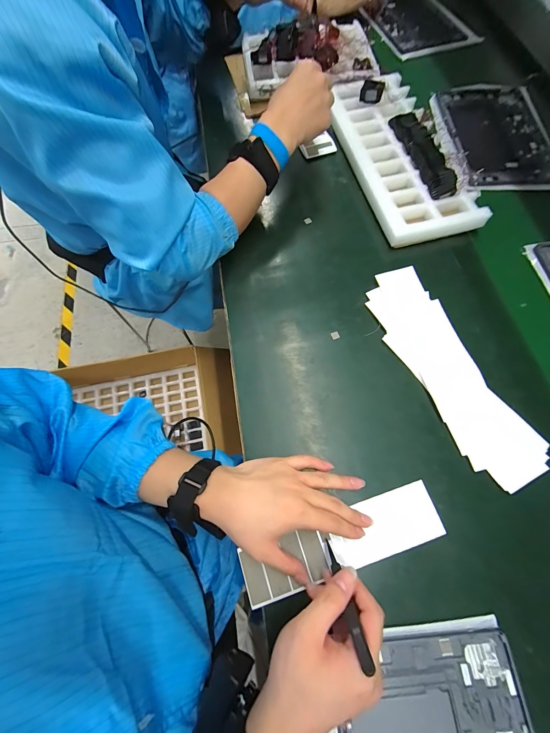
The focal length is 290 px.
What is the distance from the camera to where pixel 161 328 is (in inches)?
47.22

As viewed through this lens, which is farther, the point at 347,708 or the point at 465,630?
the point at 465,630

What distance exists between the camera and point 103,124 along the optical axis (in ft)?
0.906

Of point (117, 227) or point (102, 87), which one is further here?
point (117, 227)

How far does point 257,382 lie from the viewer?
376 mm

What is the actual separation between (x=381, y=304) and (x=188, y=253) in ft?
0.886

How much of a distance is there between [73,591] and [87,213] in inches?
14.43

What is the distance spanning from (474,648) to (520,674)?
0.142 feet

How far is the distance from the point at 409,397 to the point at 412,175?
0.368m

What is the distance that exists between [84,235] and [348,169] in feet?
1.502

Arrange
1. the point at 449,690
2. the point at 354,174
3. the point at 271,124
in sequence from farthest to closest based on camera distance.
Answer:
the point at 354,174
the point at 271,124
the point at 449,690

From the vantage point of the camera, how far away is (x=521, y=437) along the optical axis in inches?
13.51

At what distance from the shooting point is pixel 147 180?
1.043 feet

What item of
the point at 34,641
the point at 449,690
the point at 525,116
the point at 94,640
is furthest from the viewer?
the point at 525,116

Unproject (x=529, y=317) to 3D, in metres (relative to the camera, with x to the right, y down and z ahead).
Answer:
(0.362, -0.070, 0.415)

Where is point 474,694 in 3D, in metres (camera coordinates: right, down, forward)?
(0.181, 0.299, 0.265)

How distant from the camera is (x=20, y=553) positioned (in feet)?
0.563

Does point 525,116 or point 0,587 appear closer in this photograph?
point 0,587

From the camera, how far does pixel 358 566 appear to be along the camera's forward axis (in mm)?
304

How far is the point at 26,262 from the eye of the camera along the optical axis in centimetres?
139.6

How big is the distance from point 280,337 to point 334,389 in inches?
3.96

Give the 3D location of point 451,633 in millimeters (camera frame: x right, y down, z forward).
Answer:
(170, 257, 281)

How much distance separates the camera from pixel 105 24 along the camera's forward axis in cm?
26.7
